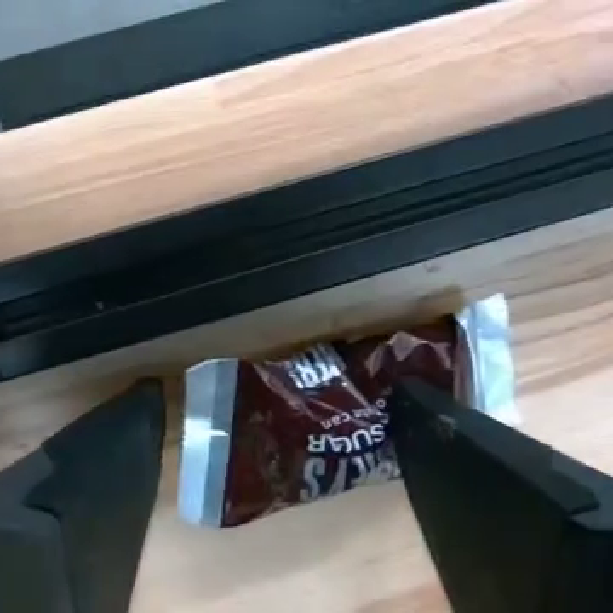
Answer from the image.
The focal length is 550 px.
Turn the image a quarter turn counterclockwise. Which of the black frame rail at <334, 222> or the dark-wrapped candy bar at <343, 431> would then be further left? The black frame rail
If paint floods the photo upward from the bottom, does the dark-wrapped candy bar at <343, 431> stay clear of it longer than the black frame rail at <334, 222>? No
